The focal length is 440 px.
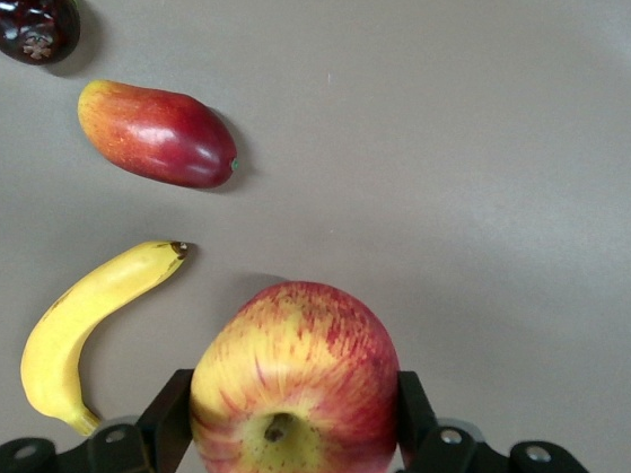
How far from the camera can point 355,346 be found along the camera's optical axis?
128 mm

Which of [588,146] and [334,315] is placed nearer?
[334,315]

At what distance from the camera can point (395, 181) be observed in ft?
1.202

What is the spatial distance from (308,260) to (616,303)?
279 millimetres

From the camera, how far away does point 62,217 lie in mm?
368

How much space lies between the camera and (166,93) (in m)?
0.318

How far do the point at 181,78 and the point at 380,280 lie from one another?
23.5 centimetres

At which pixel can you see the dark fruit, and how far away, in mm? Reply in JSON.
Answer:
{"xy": [28, 16], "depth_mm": 302}

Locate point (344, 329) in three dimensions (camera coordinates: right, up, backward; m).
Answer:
(0.009, -0.028, -0.130)

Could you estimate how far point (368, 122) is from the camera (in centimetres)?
35.9

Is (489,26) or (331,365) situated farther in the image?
(489,26)

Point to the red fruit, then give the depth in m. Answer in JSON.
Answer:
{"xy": [157, 133], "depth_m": 0.303}

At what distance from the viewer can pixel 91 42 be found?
0.349 m

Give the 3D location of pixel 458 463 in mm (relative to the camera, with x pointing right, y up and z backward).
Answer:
(33, -53, -100)

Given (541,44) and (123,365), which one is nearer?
(541,44)

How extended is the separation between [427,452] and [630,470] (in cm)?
44.1

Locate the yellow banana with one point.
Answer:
(89, 334)

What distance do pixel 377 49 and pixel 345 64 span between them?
28mm

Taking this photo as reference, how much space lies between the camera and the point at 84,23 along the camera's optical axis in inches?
13.67

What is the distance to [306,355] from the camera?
0.403 feet

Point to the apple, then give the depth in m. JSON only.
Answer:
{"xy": [297, 368], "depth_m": 0.121}
